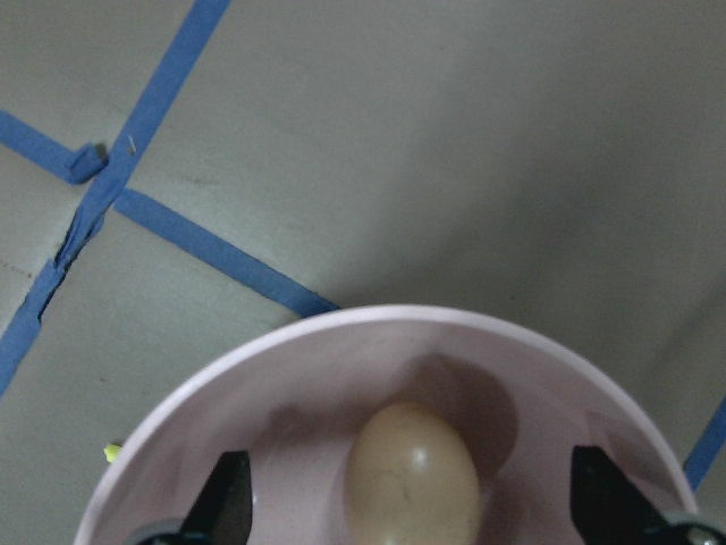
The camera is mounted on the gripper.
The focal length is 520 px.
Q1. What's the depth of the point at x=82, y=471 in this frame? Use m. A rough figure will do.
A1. about 0.18 m

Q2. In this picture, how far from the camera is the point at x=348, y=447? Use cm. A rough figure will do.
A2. about 18 cm

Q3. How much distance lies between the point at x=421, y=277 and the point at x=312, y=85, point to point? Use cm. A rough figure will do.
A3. about 8 cm

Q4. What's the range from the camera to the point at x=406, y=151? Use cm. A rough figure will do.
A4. about 18 cm

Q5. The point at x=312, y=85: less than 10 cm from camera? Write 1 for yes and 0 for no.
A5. 0

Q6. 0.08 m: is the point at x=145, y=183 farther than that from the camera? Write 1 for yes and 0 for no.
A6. 1

